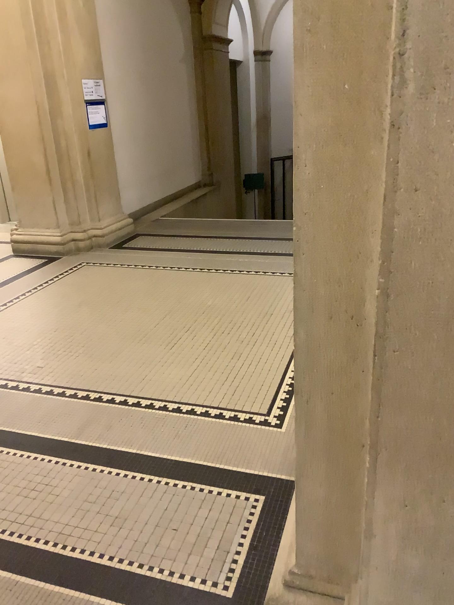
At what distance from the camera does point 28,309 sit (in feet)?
13.8

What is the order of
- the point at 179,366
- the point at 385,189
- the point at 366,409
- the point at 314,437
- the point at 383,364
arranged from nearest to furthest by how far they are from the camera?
the point at 385,189 → the point at 383,364 → the point at 366,409 → the point at 314,437 → the point at 179,366

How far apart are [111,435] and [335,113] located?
79.4 inches

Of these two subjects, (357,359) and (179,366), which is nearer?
(357,359)

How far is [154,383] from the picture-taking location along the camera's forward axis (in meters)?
2.97

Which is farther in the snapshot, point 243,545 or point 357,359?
point 243,545

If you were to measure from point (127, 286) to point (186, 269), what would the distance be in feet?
2.12

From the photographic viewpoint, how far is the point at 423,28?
752mm

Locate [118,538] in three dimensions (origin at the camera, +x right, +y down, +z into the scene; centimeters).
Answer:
(-41, 92, 191)

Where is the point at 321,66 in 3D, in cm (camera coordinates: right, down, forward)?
(19, -45, 98)

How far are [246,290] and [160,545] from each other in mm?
2672

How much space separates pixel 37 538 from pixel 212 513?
678 millimetres

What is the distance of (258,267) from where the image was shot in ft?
16.0

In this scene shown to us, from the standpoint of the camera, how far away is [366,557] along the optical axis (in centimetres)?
115

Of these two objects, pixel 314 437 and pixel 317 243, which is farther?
pixel 314 437

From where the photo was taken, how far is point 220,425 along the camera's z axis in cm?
255

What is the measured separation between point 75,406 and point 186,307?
1452 millimetres

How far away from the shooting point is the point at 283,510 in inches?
78.2

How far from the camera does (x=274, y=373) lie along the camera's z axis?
118 inches

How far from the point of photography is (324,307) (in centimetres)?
115

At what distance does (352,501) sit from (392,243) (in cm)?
76

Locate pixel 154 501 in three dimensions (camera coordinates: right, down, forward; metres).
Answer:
(-0.30, 0.85, 2.08)

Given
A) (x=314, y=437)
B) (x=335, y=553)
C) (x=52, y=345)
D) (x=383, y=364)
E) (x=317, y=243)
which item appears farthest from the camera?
(x=52, y=345)
